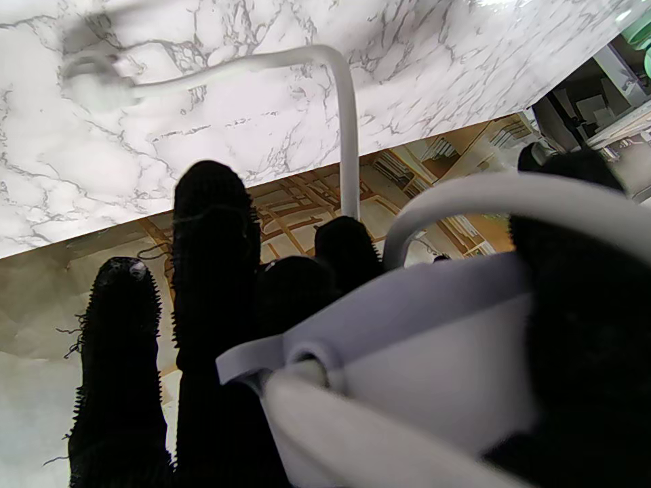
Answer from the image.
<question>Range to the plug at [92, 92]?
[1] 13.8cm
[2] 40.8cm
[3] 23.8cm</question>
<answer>3</answer>
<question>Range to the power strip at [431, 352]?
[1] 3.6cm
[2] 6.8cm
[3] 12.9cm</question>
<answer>2</answer>
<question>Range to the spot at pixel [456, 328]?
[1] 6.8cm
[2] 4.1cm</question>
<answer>1</answer>
